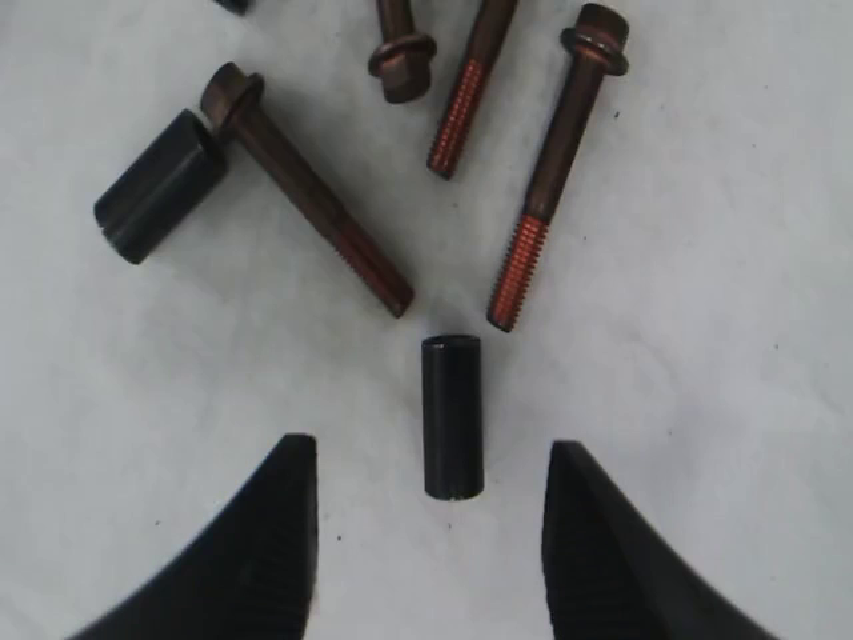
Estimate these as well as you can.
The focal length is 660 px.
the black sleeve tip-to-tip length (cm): 4
